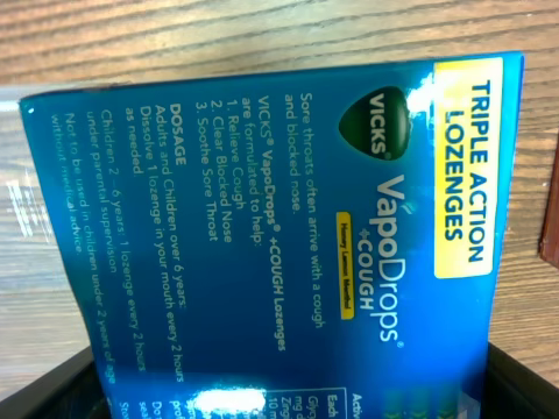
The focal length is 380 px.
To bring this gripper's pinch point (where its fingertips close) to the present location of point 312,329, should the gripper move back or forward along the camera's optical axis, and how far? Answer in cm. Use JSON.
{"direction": "back", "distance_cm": 3.0}

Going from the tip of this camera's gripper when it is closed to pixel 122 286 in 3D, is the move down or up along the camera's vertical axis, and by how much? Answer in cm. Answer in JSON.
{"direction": "up", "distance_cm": 2.1}

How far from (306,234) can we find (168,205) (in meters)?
0.023

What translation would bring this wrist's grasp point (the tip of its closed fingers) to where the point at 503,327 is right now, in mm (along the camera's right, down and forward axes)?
(161, 52, 175)

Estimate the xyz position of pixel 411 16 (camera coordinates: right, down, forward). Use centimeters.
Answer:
(7.1, -10.4, 20.0)

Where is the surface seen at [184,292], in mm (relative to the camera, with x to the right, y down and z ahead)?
(-16, 14, 65)

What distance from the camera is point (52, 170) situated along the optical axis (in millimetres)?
62

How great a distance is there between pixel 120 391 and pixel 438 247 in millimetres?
62

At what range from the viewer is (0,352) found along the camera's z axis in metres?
0.264

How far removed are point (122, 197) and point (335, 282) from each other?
3.7cm

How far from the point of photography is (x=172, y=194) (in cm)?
6.1

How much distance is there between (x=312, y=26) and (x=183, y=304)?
18.0cm

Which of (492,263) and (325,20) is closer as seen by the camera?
(492,263)

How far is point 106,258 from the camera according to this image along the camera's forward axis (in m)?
0.064

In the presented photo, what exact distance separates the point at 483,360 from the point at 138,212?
65 mm

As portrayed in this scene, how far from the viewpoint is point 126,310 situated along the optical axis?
0.218 ft

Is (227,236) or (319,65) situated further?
(319,65)

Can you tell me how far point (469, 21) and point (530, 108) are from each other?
0.211 feet

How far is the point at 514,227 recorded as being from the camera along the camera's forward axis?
0.243m

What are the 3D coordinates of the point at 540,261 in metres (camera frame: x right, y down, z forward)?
(0.180, 0.036, 0.252)

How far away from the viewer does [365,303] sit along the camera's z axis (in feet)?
0.208

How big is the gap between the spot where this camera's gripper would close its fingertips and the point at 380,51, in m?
0.173

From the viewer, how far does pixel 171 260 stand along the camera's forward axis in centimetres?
6.4

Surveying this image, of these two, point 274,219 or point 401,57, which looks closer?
point 274,219

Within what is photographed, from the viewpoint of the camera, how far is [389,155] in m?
0.057
